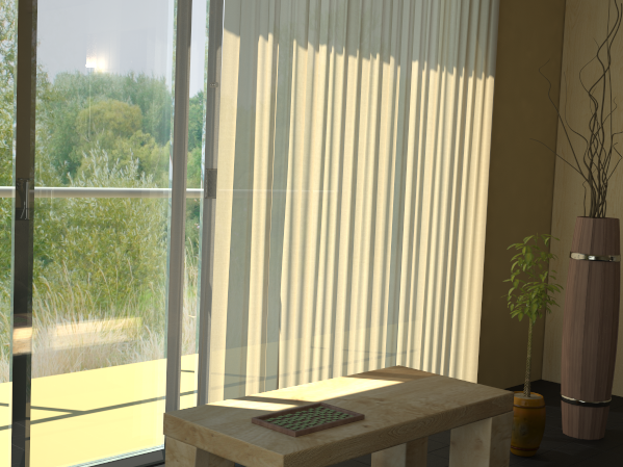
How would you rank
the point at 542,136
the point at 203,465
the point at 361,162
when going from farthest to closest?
the point at 542,136 → the point at 361,162 → the point at 203,465

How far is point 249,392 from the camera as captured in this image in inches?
139

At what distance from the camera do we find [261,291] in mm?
3560

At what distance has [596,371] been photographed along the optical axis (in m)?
4.00

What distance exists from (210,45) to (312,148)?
560 mm

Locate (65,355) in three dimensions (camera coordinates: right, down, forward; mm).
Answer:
(-852, 421, 3185)

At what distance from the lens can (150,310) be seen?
135 inches

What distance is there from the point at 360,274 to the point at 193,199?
83 cm

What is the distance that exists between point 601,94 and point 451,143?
3.56ft

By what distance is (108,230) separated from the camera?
3270 mm

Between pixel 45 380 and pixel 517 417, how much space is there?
1857mm

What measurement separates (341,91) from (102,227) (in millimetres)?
1158

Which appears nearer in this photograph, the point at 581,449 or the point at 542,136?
the point at 581,449

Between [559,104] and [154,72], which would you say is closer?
[154,72]

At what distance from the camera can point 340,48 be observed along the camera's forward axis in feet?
12.2

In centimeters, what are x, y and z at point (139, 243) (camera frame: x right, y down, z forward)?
(-63, 4, 337)

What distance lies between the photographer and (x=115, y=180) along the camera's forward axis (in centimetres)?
328

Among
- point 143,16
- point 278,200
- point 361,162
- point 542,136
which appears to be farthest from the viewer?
point 542,136

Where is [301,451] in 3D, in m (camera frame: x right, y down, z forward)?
(-0.03, 0.58, 2.44)

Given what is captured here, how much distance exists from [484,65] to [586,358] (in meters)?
1.49

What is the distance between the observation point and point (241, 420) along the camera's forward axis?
2.70 meters

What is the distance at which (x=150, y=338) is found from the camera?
3.44 metres
